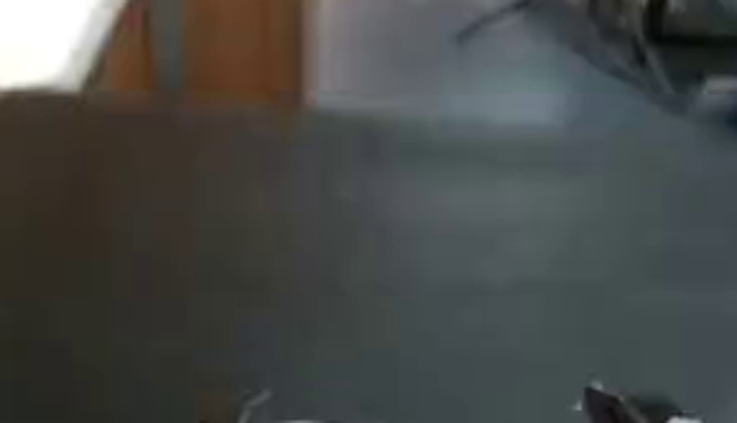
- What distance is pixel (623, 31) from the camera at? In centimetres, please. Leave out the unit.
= 241
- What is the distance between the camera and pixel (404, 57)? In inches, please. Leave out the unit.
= 91
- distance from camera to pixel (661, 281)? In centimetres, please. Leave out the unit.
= 36
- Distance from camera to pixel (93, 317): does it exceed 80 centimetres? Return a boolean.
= False
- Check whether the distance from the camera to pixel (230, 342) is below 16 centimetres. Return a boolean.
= False
